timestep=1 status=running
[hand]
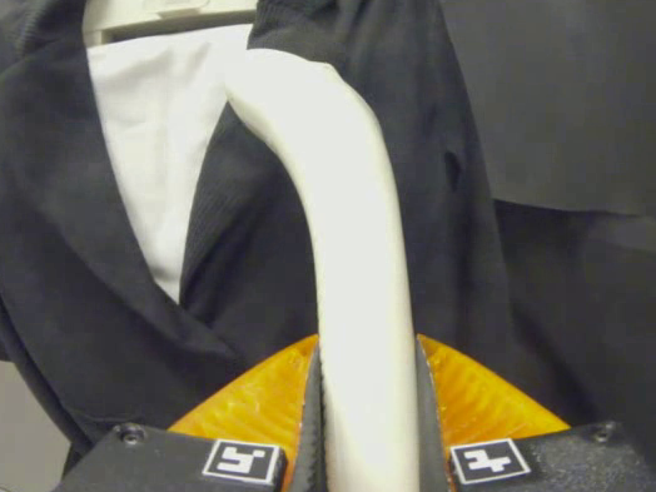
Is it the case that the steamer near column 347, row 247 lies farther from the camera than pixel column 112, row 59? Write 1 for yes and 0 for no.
0
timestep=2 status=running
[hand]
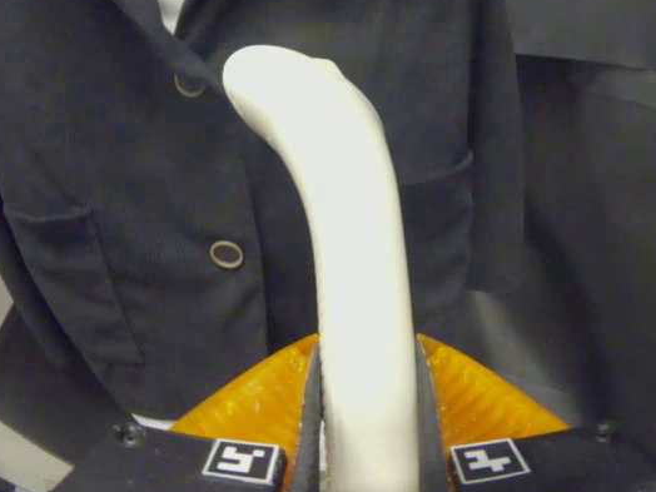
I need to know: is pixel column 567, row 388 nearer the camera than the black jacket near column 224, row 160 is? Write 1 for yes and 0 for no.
0
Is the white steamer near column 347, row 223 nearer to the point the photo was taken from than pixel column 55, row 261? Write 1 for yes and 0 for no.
1
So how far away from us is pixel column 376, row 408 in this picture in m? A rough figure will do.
It's roughly 0.11 m from the lens.
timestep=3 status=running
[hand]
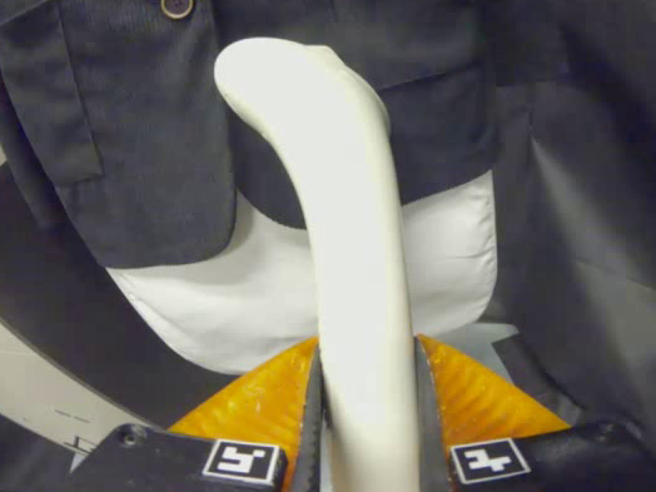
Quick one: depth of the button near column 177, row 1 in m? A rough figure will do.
That's 0.19 m.
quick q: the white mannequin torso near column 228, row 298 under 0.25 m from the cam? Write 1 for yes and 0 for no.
0
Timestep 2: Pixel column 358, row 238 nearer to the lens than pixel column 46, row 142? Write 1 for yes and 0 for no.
1
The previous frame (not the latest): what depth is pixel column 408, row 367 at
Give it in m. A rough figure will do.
Roughly 0.12 m from the viewpoint.
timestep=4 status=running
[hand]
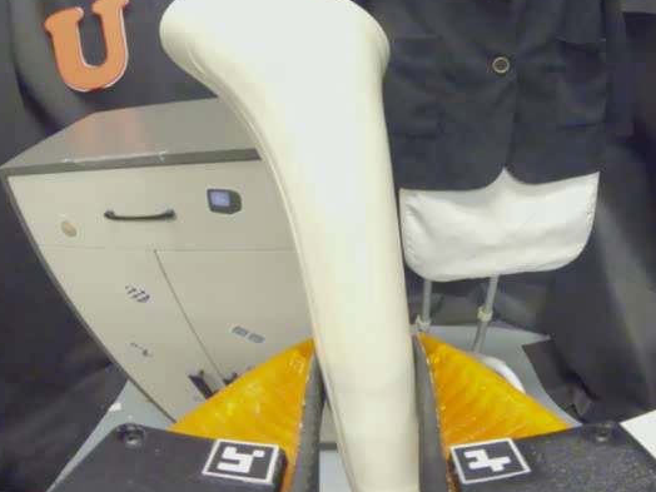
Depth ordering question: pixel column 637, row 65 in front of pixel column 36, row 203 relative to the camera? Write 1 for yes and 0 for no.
0
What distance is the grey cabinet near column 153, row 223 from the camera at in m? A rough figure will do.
Close to 0.52 m.
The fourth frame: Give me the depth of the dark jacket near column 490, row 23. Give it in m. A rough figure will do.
I'd estimate 0.43 m.
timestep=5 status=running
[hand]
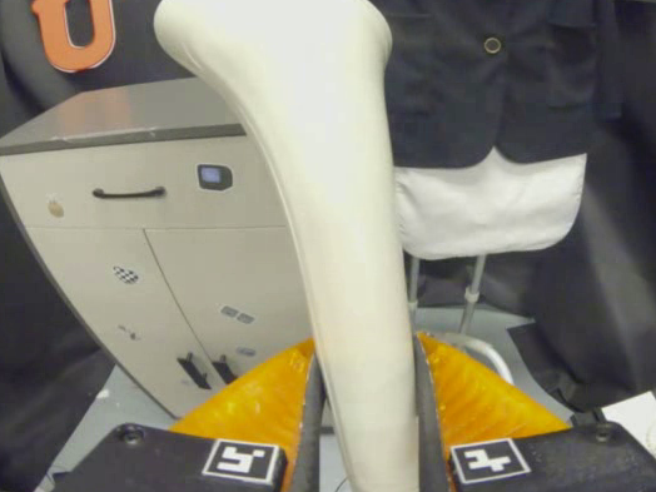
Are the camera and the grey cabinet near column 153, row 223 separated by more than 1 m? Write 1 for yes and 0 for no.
0
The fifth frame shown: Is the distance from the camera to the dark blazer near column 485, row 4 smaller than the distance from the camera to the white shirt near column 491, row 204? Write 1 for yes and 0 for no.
1
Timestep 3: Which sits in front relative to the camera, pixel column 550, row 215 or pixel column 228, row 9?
That would be pixel column 228, row 9.
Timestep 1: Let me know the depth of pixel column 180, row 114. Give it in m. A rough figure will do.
0.22 m.
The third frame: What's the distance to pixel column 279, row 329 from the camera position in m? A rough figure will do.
0.35 m or so.
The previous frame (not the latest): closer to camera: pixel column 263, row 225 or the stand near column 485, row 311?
That's pixel column 263, row 225.
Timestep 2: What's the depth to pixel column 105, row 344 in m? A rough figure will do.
Maybe 0.29 m.
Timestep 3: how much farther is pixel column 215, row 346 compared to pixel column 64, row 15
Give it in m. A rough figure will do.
About 0.17 m.
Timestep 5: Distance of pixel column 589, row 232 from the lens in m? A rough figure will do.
It's about 0.98 m away.
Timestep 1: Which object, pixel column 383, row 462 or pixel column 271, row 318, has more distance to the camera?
The more distant is pixel column 271, row 318.
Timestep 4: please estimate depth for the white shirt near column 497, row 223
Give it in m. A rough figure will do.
Roughly 0.58 m from the viewpoint.
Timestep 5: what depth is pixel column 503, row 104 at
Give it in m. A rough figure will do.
The camera is 0.51 m from pixel column 503, row 104.
